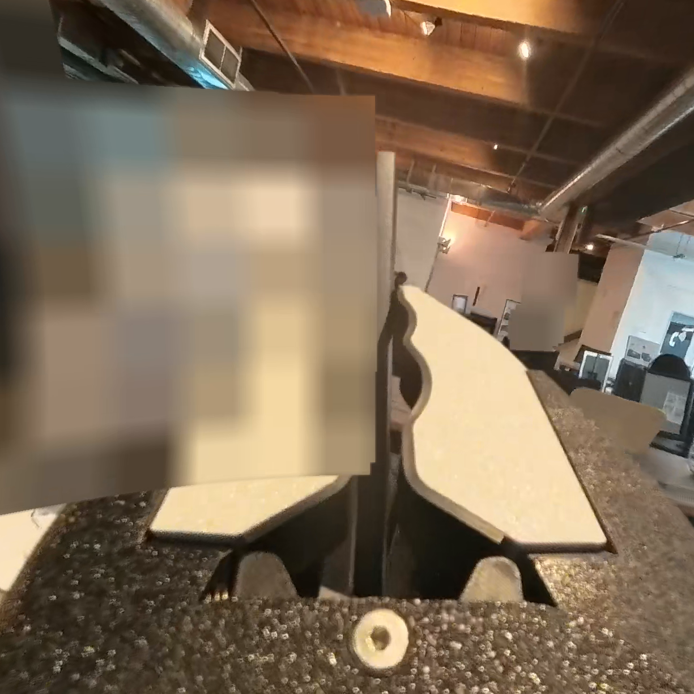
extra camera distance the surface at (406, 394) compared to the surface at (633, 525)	4.2 centimetres
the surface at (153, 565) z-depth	6.3 centimetres
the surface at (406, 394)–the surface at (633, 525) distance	5.1 centimetres
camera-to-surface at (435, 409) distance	8.2 centimetres
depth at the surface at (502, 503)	6.7 centimetres
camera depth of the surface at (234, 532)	6.5 centimetres
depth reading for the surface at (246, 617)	5.3 centimetres
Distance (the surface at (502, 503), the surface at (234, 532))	3.8 centimetres
